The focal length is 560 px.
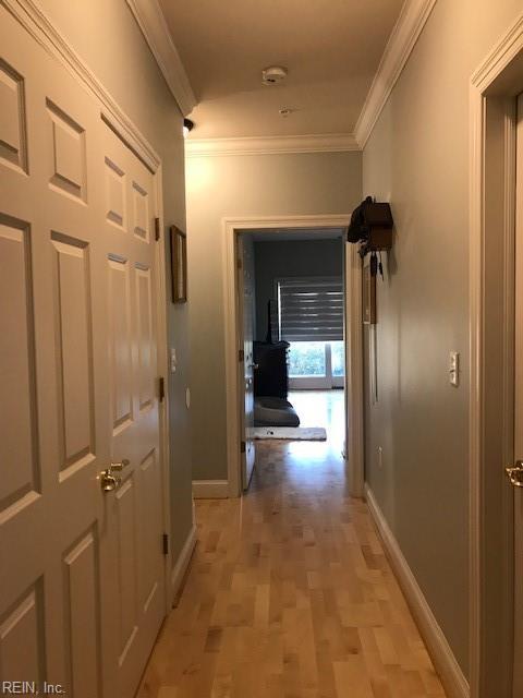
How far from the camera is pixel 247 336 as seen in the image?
4.66 meters

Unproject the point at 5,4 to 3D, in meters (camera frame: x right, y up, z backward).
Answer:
(-0.51, 0.69, -1.12)

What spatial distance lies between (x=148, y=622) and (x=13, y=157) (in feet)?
5.95

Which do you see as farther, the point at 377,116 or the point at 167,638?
the point at 377,116

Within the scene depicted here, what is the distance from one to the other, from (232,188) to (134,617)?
9.62 feet

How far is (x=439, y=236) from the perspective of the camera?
80.0 inches

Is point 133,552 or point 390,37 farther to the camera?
point 390,37

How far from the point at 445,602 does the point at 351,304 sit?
2382mm

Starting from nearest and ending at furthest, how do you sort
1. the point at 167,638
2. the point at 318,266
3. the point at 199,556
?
the point at 167,638
the point at 199,556
the point at 318,266

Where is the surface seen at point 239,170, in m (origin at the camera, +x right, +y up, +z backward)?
(-0.16, 1.28, -4.02)

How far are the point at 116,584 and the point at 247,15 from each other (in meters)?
2.25

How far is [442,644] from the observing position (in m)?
2.05

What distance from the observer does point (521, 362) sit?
5.05 ft

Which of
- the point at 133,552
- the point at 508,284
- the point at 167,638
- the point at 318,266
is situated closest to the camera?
the point at 508,284

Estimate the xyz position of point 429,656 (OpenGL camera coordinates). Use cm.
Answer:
(66, -120, -220)

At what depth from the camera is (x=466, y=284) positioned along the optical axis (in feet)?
5.66

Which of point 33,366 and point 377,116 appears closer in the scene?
point 33,366

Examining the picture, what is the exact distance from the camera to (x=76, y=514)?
146cm

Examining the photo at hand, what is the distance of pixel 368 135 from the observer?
3623 mm

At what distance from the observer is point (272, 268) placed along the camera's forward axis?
922 centimetres

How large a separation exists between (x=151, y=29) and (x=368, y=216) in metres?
1.32

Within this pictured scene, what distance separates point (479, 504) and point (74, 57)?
1.68 m

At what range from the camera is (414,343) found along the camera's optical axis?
2438mm
